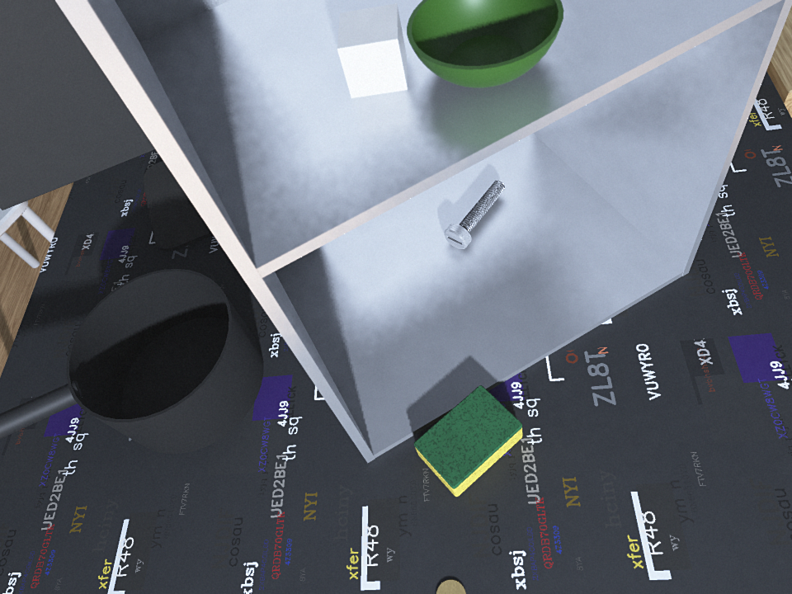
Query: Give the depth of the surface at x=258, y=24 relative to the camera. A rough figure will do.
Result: Roughly 46 centimeters.
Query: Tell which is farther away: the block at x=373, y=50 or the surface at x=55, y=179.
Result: The surface at x=55, y=179.
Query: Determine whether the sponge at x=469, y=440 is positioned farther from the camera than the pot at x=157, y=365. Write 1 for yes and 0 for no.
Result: 0
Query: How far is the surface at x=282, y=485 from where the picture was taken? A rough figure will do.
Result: Roughly 60 centimeters.
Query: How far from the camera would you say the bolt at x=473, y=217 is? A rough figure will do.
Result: Roughly 70 centimeters.
